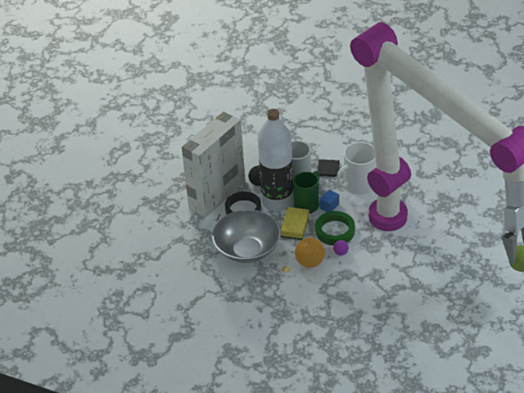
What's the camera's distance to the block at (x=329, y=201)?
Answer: about 345 centimetres
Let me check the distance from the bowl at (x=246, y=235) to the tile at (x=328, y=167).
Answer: about 33 centimetres
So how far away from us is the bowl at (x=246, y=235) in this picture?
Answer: about 342 centimetres
